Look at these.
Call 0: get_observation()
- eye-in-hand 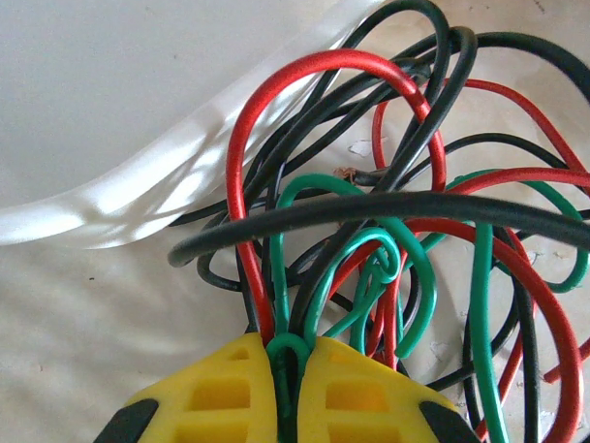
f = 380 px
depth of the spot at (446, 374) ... 128 millimetres
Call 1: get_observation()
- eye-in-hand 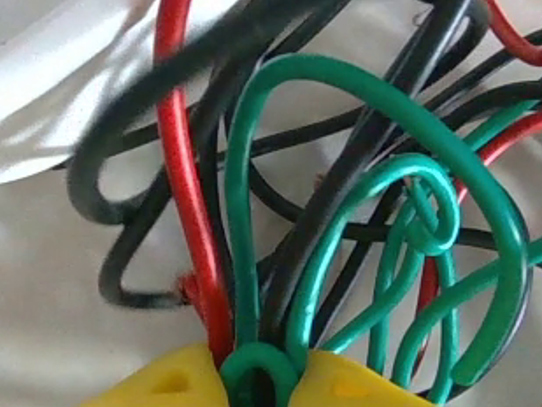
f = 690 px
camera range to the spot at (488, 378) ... 131 millimetres
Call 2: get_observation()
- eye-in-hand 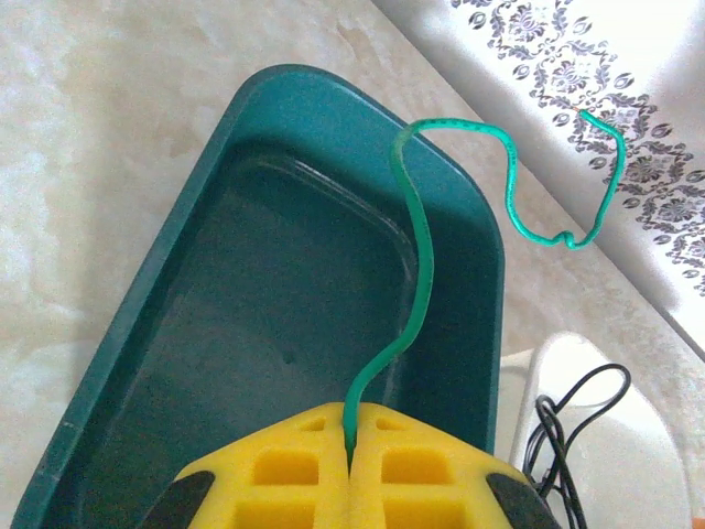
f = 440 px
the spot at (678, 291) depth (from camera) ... 491 millimetres
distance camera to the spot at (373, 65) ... 338 millimetres
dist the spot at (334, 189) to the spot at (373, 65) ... 135 millimetres
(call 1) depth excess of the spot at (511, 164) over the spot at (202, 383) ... 58 millimetres
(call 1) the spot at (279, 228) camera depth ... 134 millimetres
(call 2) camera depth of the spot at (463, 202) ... 253 millimetres
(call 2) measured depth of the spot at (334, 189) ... 265 millimetres
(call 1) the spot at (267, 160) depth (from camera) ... 137 millimetres
